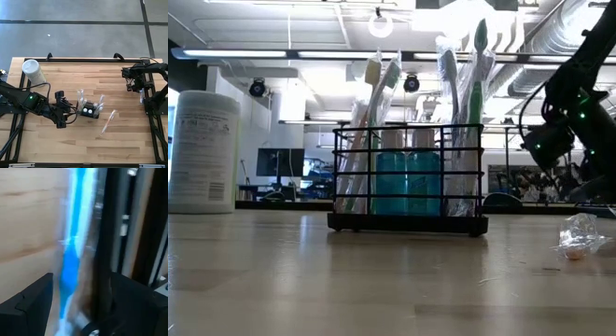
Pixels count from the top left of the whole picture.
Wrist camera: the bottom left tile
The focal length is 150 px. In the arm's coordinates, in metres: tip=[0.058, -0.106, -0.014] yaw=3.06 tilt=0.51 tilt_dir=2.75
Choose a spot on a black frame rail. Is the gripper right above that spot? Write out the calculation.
Black frame rail: at (122, 223)
Where the gripper would land: (83, 276)
Offset right in the image ≈ 0.018 m
Offset up in the image ≈ 0.041 m
Image right, in the arm's axes = (cos(yaw), sin(yaw)) = (cos(3.06), sin(3.06)) = (-0.997, 0.082)
Image up, in the arm's axes = (-sin(yaw), cos(yaw)) = (-0.082, -0.997)
Move = offset right * image right + offset up * image up = 0.018 * (-0.997, 0.082) + 0.041 * (-0.082, -0.997) = (-0.021, -0.039) m
Target = tip + move = (0.058, -0.106) + (-0.021, -0.039) = (0.037, -0.145) m
Length of the move = sqrt((-0.021)^2 + (-0.039)^2) = 0.044 m
Lined up (within 0.02 m)? 0.044 >= 0.02, so no
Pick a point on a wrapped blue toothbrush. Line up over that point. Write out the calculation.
Wrapped blue toothbrush: at (74, 238)
Where the gripper would land: (83, 276)
Offset right in the image ≈ -0.009 m
Offset up in the image ≈ 0.031 m
Image right, in the arm's axes = (cos(yaw), sin(yaw)) = (cos(3.06), sin(3.06)) = (-0.997, 0.082)
Image up, in the arm's axes = (-sin(yaw), cos(yaw)) = (-0.082, -0.997)
Move = offset right * image right + offset up * image up = -0.009 * (-0.997, 0.082) + 0.031 * (-0.082, -0.997) = (0.006, -0.032) m
Target = tip + move = (0.058, -0.106) + (0.006, -0.032) = (0.064, -0.138) m
Length of the move = sqrt(0.006^2 + (-0.032)^2) = 0.033 m
Lined up to begin with (within 0.02 m)? 0.033 >= 0.02, so no
